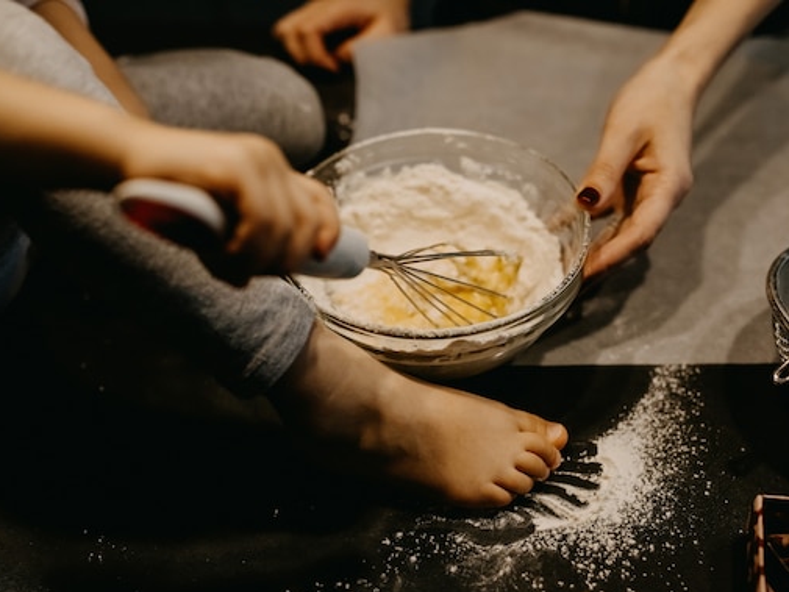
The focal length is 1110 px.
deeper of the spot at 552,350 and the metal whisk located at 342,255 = The spot at 552,350.
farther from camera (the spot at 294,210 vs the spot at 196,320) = The spot at 196,320.
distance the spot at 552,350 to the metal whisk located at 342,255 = 28 centimeters.
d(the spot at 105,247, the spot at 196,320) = 7 centimeters.
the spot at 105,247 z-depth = 65 centimeters.
